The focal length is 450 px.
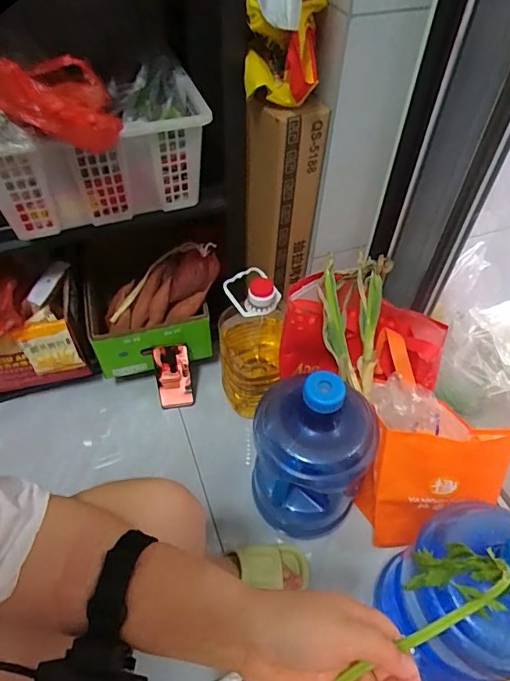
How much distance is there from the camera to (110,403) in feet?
3.616

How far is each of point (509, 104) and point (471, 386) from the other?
2.098ft

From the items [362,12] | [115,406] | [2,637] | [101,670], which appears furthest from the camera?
[115,406]

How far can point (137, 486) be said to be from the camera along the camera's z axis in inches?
17.54

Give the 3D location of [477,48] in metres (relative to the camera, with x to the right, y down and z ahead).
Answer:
(0.325, -0.426, 0.662)

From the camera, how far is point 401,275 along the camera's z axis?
958 mm

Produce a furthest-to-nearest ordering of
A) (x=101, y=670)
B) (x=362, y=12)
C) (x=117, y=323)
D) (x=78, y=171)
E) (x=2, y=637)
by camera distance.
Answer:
(x=117, y=323)
(x=78, y=171)
(x=362, y=12)
(x=2, y=637)
(x=101, y=670)

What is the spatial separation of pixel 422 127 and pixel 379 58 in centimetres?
14.1

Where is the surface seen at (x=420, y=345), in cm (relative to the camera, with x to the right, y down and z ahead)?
(27.9, 0.8, 76.7)

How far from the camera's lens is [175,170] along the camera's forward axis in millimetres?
742

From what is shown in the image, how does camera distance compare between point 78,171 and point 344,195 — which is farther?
point 344,195

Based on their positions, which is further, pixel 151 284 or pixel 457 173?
pixel 151 284

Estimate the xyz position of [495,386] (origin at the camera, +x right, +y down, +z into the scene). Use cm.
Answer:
(54.2, 10.4, 102.7)

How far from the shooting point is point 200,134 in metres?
0.694

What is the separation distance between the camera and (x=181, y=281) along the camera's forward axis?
943mm

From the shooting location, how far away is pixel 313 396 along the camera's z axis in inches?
25.14

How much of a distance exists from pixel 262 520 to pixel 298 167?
66.0cm

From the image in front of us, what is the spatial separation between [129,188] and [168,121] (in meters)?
0.144

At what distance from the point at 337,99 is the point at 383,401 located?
477 mm

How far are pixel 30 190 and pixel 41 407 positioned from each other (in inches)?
23.04

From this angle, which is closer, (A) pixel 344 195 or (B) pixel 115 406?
(A) pixel 344 195

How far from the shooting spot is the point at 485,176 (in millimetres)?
722

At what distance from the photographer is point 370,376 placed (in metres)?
0.838
